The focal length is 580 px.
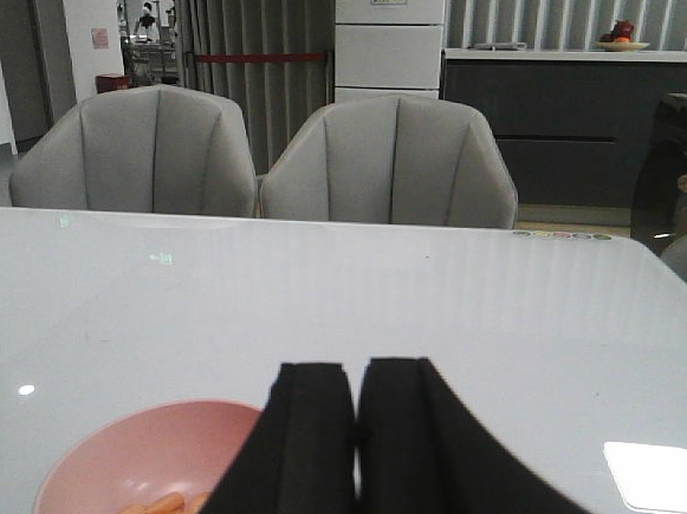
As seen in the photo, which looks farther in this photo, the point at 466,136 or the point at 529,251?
the point at 466,136

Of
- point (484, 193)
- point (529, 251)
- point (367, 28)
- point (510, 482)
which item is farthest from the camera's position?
point (367, 28)

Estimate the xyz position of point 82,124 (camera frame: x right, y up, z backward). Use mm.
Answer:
(-524, 266, -1173)

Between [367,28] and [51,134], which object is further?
[367,28]

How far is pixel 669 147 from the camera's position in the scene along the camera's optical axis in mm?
1828

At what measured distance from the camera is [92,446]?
34.0 cm

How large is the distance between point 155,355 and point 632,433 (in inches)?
15.51

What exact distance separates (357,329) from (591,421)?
224 millimetres

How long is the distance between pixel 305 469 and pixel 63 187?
1.21m

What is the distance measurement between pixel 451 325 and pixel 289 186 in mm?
595

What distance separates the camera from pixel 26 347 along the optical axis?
0.54 metres

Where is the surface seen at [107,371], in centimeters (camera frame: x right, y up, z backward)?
(-20.1, -9.7, -50.0)

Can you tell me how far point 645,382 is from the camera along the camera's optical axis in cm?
48.9

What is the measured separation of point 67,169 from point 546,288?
944 millimetres

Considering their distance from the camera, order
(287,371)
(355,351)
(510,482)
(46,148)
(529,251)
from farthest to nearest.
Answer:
(46,148) → (529,251) → (355,351) → (287,371) → (510,482)

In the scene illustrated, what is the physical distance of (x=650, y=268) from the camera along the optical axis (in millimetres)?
720

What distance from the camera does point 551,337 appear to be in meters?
0.56

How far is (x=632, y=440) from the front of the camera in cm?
42.0

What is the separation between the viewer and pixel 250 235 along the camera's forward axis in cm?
83.2

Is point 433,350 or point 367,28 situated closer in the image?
point 433,350

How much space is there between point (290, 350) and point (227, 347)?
0.191ft

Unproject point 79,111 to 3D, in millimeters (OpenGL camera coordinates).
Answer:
(-529, 292, -1174)

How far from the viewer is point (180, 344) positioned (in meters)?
0.54
